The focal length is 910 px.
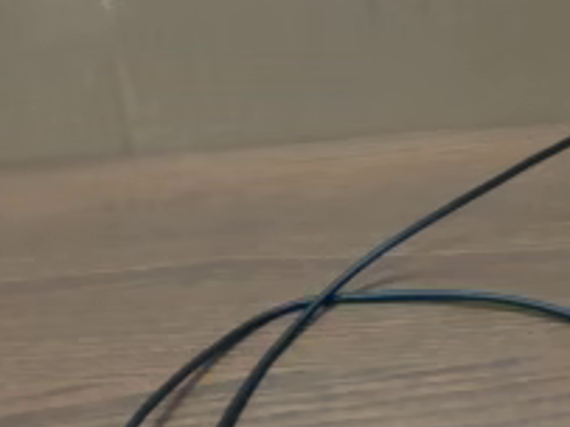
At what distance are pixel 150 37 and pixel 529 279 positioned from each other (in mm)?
312

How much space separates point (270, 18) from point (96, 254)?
19.7cm

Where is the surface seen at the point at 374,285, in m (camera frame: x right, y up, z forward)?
(0.047, -0.036, 0.470)

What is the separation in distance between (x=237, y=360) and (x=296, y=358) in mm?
28

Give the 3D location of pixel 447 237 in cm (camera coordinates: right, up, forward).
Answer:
(9.1, -1.3, 50.3)

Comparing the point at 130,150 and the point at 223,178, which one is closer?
the point at 223,178

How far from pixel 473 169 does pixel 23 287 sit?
0.277 m

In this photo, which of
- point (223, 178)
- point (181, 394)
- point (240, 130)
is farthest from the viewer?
point (240, 130)

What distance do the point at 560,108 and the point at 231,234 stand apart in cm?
25.1

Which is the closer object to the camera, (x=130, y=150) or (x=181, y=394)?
(x=181, y=394)

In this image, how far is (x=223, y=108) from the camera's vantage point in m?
0.642

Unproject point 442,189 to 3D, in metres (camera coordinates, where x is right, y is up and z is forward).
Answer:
(0.097, 0.015, 0.551)

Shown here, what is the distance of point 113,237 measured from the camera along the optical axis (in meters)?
0.555

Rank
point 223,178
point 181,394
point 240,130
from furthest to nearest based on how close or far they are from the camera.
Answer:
point 240,130, point 223,178, point 181,394

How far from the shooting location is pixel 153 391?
41.7 centimetres

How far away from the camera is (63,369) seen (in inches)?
17.39

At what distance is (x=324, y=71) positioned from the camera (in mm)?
624

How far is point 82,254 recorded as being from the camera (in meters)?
0.538

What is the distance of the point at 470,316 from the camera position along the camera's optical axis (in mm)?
436

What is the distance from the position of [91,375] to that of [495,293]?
0.197m

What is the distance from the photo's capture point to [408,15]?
600 mm

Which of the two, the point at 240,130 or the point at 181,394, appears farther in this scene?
the point at 240,130

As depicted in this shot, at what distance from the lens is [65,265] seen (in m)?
0.531
